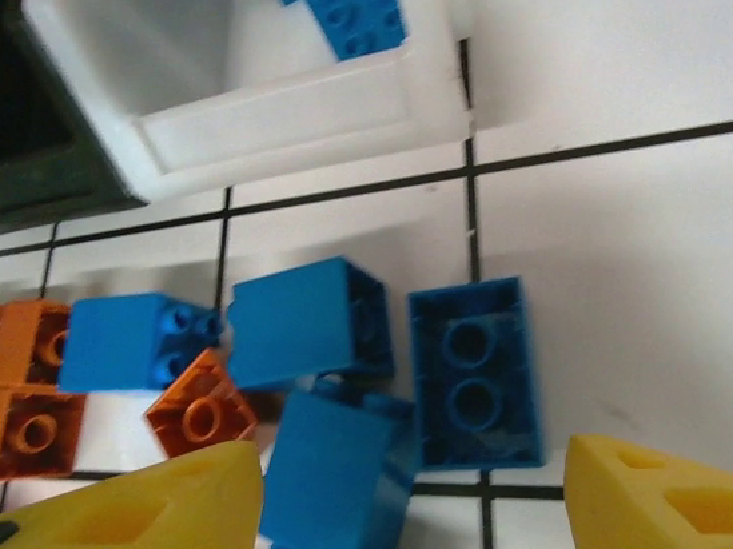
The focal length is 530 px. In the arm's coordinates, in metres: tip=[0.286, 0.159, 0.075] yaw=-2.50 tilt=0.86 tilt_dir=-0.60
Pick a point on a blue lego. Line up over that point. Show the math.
Blue lego: pixel (474, 373)
Going straight down, the gripper lands at: (474, 463)
Offset right in the image ≈ 0.001 m
Offset up in the image ≈ 0.023 m
Image right, in the arm's axes = (cos(yaw), sin(yaw)) = (cos(-2.50), sin(-2.50)) = (-0.801, -0.598)
Image up, in the arm's axes = (-sin(yaw), cos(yaw)) = (0.598, -0.801)
Move = offset right × image right + offset up × image up = 0.001 × (-0.801, -0.598) + 0.023 × (0.598, -0.801) = (0.013, -0.019) m
New position = tip + move = (0.286, 0.159) + (0.013, -0.019) = (0.299, 0.140) m
Distance to move = √(0.013² + (-0.019)²) = 0.023 m
Lined up to begin with (within 0.02 m)? 0.023 ≥ 0.02, so no
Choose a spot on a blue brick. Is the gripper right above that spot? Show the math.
Blue brick: pixel (311, 319)
Going straight down, the gripper lands at: (474, 463)
Offset right in the image ≈ -0.041 m
Offset up in the image ≈ 0.038 m
Image right, in the arm's axes = (cos(yaw), sin(yaw)) = (cos(-2.50), sin(-2.50)) = (-0.801, -0.598)
Image up, in the arm's axes = (-sin(yaw), cos(yaw)) = (0.598, -0.801)
Move = offset right × image right + offset up × image up = -0.041 × (-0.801, -0.598) + 0.038 × (0.598, -0.801) = (0.056, -0.006) m
New position = tip + move = (0.286, 0.159) + (0.056, -0.006) = (0.342, 0.153) m
Distance to move = √(0.056² + (-0.006)²) = 0.056 m
Lined up (within 0.02 m)? 0.056 ≥ 0.02, so no
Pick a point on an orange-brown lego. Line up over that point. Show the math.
Orange-brown lego: pixel (27, 426)
Going straight down, the gripper lands at: (474, 463)
Offset right in the image ≈ -0.169 m
Offset up in the image ≈ 0.014 m
Image right, in the arm's axes = (cos(yaw), sin(yaw)) = (cos(-2.50), sin(-2.50)) = (-0.801, -0.598)
Image up, in the arm's axes = (-sin(yaw), cos(yaw)) = (0.598, -0.801)
Move = offset right × image right + offset up × image up = -0.169 × (-0.801, -0.598) + 0.014 × (0.598, -0.801) = (0.144, 0.090) m
New position = tip + move = (0.286, 0.159) + (0.144, 0.090) = (0.430, 0.249) m
Distance to move = √(0.144² + 0.090²) = 0.170 m
Lined up to begin with (within 0.02 m)? 0.170 ≥ 0.02, so no
